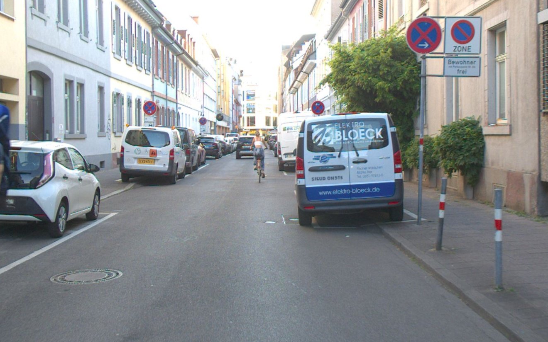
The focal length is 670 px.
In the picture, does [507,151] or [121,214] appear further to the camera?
[121,214]

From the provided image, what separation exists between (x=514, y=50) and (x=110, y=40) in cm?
2134

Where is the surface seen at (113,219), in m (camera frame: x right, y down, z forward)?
(-3.08, 0.88, 13.01)

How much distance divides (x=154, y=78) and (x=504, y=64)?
3047 centimetres

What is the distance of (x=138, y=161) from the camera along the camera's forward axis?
22375 mm

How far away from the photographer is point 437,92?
18046mm

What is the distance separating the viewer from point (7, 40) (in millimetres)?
17388

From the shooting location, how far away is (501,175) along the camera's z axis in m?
13.2

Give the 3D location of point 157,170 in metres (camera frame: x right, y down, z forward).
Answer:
(-3.92, -0.02, 22.57)

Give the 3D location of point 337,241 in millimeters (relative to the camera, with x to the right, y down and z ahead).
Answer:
(950, 1009, 10133)

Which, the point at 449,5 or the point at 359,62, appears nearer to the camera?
the point at 449,5

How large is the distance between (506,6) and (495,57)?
1363 mm

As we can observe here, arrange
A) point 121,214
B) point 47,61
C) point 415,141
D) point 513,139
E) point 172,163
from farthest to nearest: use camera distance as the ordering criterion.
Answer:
point 172,163 → point 47,61 → point 415,141 → point 121,214 → point 513,139

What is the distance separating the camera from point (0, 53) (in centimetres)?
1694

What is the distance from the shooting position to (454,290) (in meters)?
6.94

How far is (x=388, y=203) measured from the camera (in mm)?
11073

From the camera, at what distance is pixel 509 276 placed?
7053mm

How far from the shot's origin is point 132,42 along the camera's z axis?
34.8 metres

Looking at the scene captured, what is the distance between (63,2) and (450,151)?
1524cm

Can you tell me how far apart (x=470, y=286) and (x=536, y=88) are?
19.5 feet

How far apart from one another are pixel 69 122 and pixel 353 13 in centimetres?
1690

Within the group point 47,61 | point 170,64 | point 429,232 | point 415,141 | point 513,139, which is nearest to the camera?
point 429,232

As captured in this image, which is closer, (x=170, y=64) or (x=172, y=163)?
(x=172, y=163)
